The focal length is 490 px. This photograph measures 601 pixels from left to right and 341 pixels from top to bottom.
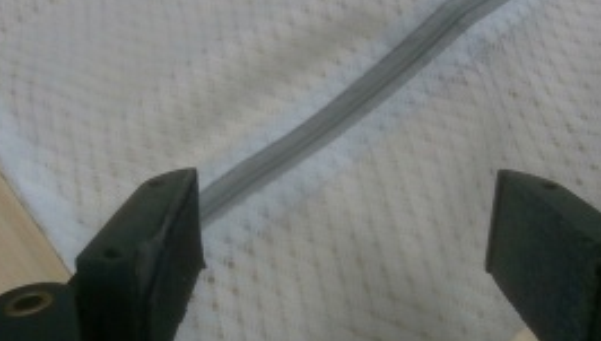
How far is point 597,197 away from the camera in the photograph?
154 millimetres

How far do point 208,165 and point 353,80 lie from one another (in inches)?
2.28

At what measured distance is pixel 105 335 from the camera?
0.07 meters

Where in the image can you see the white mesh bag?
(274,41)

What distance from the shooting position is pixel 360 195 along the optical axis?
15.6cm

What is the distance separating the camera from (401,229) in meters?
0.15

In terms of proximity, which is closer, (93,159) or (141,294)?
(141,294)

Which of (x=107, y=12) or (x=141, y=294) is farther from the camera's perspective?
(x=107, y=12)

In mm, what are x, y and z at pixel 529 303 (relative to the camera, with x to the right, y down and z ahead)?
(40, 23, 85)

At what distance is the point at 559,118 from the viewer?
0.539ft

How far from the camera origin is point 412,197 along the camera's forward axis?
0.507ft

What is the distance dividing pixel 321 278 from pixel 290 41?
0.09 m

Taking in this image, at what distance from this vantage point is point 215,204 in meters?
0.16

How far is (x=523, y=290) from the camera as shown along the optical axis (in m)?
0.09

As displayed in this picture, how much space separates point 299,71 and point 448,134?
0.06m

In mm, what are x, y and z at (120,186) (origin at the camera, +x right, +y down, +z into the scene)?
(-59, 5, 160)

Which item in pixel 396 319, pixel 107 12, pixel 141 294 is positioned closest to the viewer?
pixel 141 294

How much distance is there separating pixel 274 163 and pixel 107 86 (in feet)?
0.23
